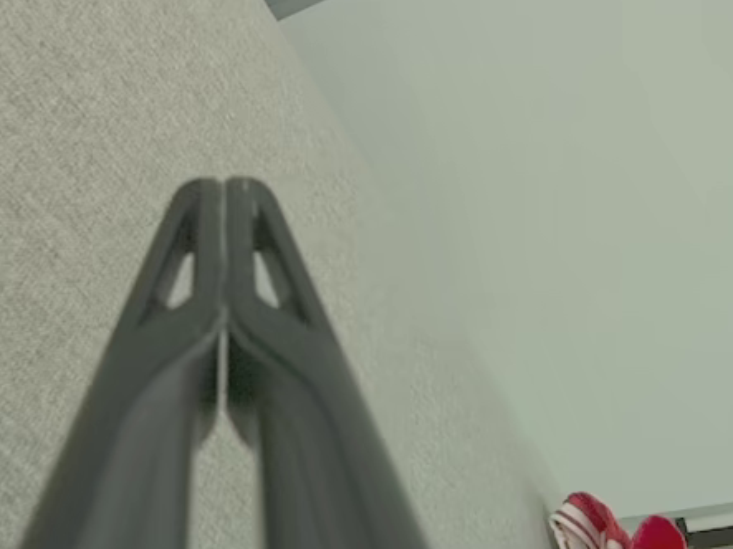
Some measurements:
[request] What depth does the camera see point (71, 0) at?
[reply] Close to 9.3 in.
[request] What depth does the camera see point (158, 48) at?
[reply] Close to 10.9 in.
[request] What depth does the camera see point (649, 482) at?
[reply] Close to 49.9 in.
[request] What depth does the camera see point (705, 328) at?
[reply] Close to 40.6 in.
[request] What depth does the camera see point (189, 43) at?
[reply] Close to 11.9 in.
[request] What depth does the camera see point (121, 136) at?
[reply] Close to 9.5 in.
